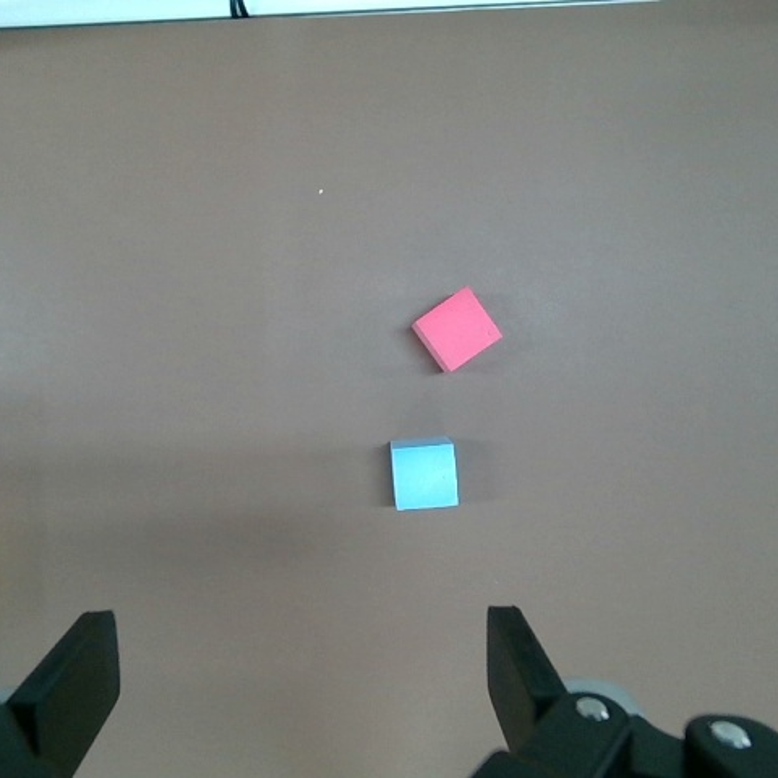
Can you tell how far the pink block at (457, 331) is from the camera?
Approx. 59.2 cm
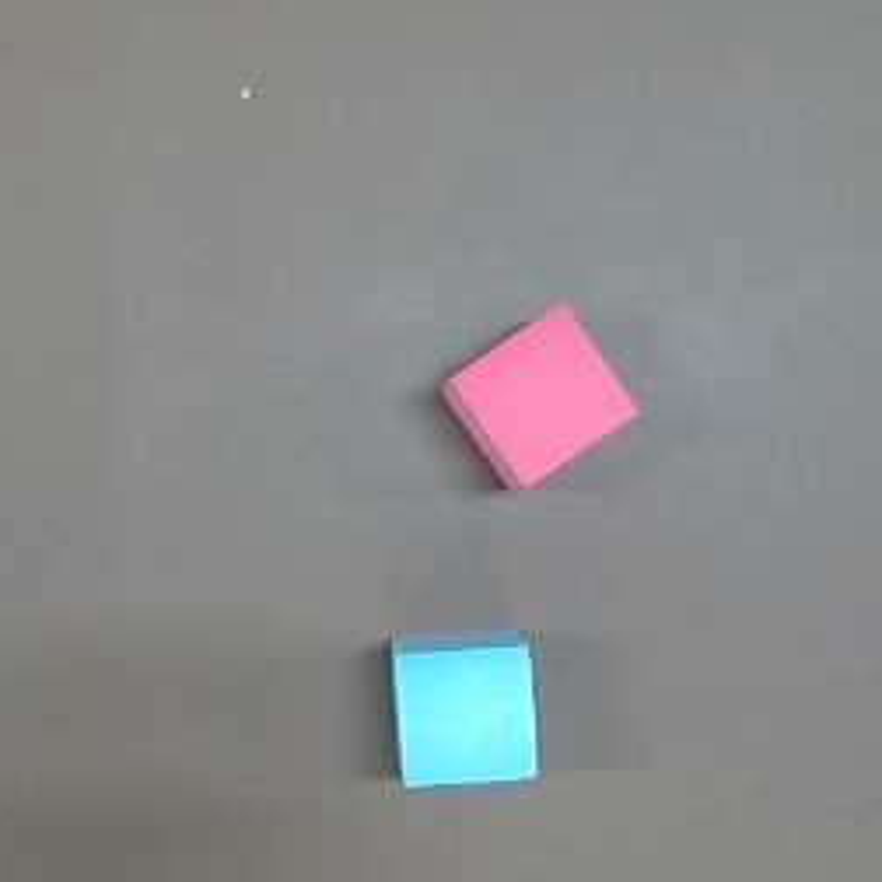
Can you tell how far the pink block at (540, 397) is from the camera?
Approx. 58.7 cm
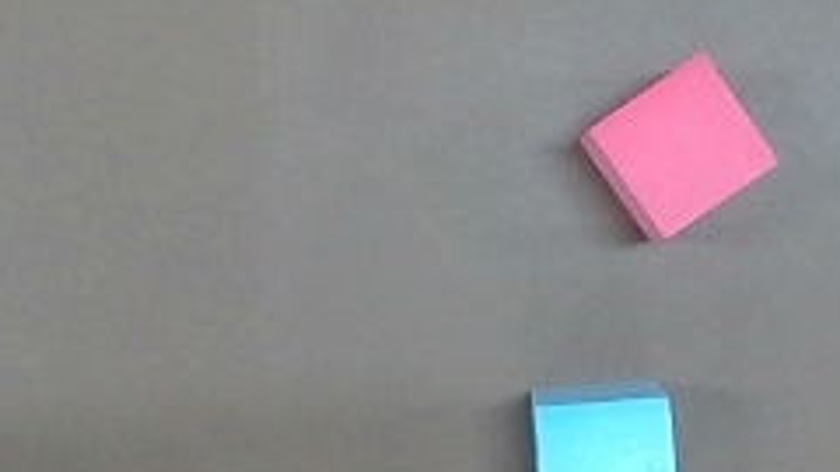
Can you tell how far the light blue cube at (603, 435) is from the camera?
Approx. 59.5 cm
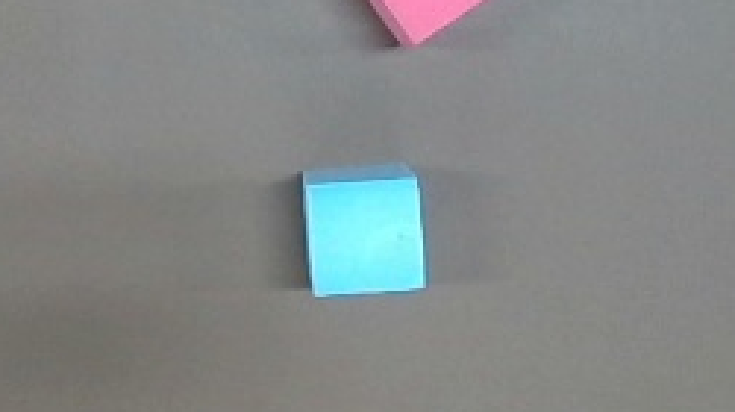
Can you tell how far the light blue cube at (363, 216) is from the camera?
Approx. 59.8 cm
